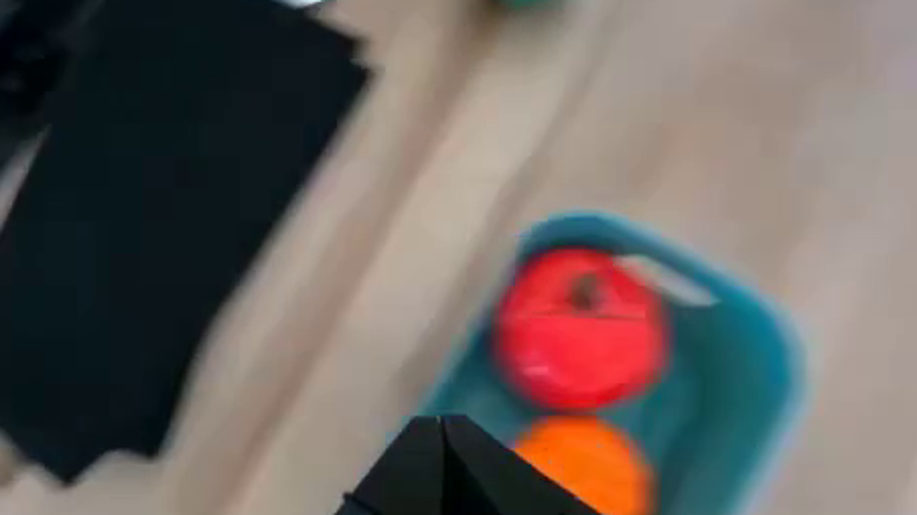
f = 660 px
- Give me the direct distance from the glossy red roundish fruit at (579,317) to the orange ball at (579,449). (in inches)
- roughly 2.0 in
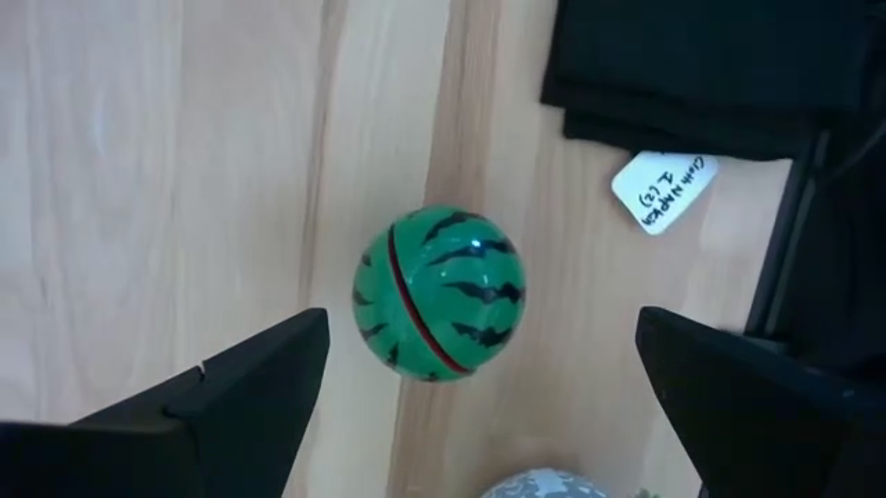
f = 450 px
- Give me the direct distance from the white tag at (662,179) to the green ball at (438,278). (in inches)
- roughly 5.0 in
